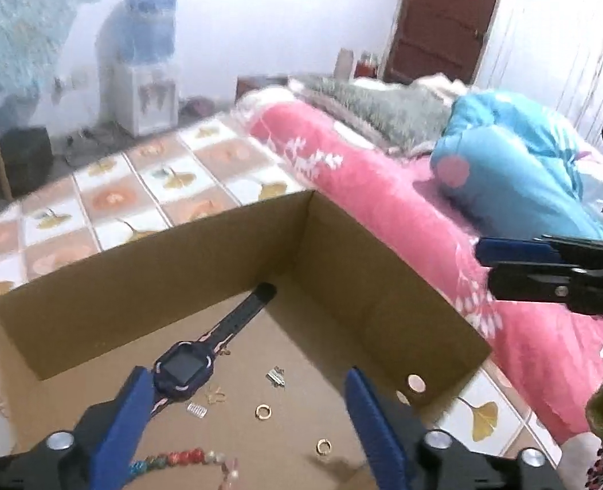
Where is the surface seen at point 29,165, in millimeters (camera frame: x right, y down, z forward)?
(-1016, -341, 1025)

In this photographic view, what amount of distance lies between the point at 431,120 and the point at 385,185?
39.1 centimetres

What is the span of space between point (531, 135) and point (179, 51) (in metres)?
1.638

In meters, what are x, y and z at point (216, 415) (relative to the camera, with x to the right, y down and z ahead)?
(-0.067, 0.139, 0.257)

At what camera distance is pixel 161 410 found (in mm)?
246

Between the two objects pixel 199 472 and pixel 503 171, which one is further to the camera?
pixel 503 171

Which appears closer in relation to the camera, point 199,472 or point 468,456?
point 468,456

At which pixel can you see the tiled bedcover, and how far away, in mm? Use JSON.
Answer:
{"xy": [110, 200], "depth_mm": 437}

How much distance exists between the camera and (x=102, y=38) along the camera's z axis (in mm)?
1291

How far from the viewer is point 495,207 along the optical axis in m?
0.500

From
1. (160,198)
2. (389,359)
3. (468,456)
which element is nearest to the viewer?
(468,456)

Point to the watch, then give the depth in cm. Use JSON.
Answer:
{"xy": [185, 369], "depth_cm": 26.7}

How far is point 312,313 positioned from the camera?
364mm

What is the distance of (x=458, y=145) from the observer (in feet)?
1.703

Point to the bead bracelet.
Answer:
(179,487)

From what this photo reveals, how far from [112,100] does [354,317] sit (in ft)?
5.850

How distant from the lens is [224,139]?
577mm

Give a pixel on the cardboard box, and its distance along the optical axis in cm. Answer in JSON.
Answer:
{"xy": [156, 286], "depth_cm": 27.2}

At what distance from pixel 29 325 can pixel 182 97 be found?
185.8cm

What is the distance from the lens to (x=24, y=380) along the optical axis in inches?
6.87

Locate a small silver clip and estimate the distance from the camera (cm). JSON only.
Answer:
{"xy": [198, 411], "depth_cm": 25.5}

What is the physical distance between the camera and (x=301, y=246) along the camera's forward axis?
14.78 inches
